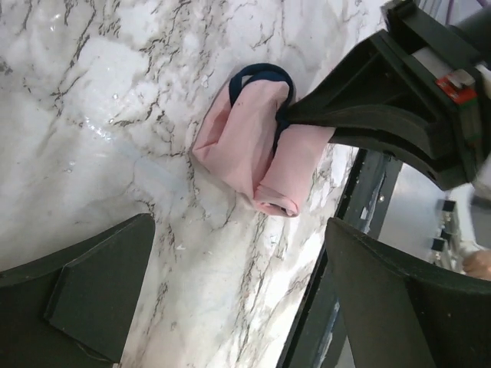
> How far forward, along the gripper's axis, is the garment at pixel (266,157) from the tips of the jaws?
Approximately 6.8 centimetres.
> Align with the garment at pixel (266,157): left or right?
Right.
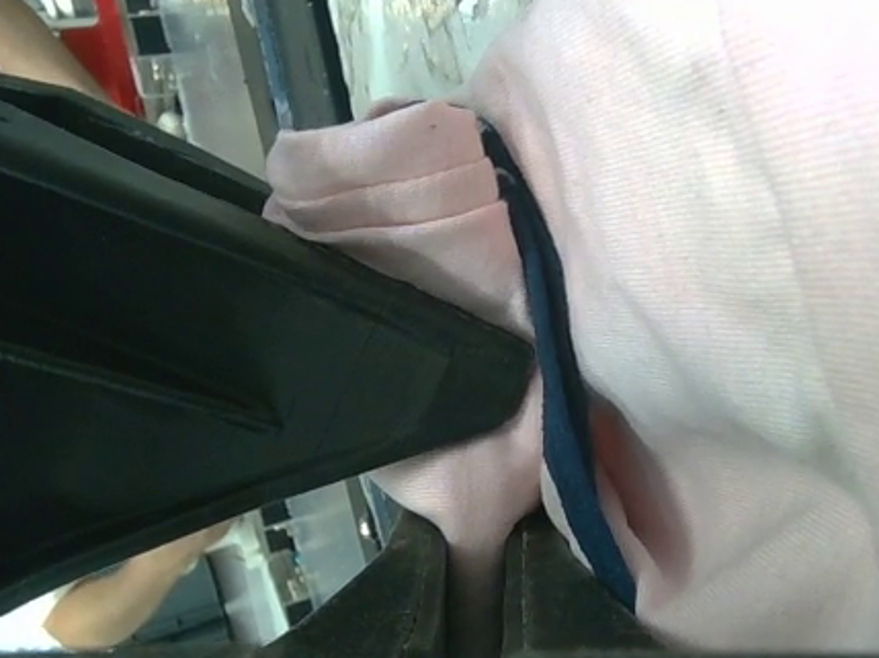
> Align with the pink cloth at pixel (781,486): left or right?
Right.
